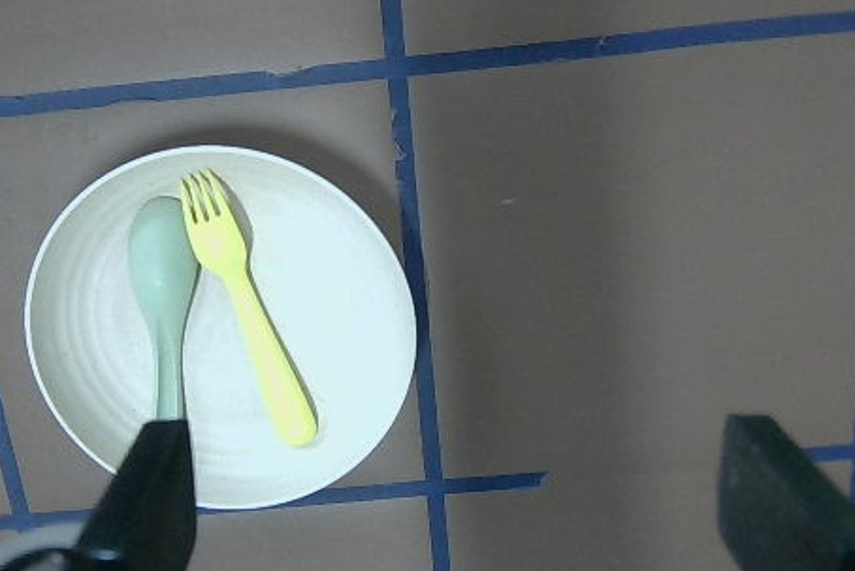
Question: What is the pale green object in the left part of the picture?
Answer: A pale green spoon

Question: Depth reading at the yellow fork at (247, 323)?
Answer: It's 460 mm away.

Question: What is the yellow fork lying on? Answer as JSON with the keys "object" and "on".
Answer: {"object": "yellow fork", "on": "white plate"}

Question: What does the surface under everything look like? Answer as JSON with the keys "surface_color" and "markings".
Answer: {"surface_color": "greyish brown", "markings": "strips of blue tape"}

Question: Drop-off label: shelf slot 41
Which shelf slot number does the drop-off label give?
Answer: The label gives shelf slot 41.

